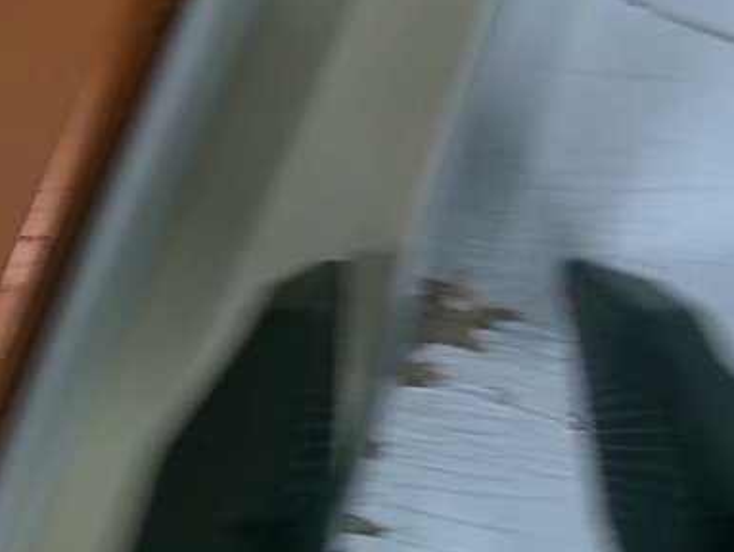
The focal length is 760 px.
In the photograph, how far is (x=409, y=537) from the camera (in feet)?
0.345

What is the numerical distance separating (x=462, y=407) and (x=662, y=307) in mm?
33

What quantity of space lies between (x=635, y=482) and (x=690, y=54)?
0.202ft

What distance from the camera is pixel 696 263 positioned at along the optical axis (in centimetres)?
10.3

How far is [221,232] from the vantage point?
0.113 metres

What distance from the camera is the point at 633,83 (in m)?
0.100

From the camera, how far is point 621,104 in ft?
0.327

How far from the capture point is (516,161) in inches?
3.97

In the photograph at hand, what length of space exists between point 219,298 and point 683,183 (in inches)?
2.68

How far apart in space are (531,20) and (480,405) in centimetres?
5.3

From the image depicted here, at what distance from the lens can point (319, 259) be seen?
4.61 inches

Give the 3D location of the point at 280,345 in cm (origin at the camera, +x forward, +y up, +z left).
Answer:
(7.8, -0.7, 0.9)

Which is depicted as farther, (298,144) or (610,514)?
(298,144)

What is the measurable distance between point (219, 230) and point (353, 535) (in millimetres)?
48

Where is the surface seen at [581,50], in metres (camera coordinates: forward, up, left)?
(0.099, 0.030, -0.029)

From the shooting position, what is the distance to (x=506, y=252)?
4.02 inches

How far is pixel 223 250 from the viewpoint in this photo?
113 mm

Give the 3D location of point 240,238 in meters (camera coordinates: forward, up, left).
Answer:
(0.114, 0.006, 0.019)

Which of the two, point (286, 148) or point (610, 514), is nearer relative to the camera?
point (610, 514)
